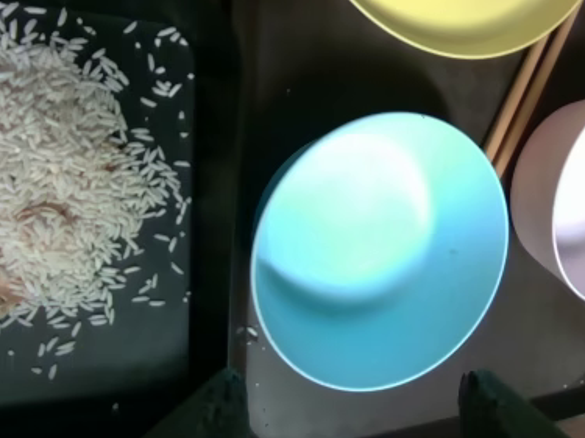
The surface at (579, 55) sits 27.1 cm from the camera.
The real-world distance between the surface at (234, 430) and the surface at (242, 222) is approximately 14.2 cm.
Of the surface at (234, 430) and the surface at (242, 222), the one farther from the camera is the surface at (242, 222).
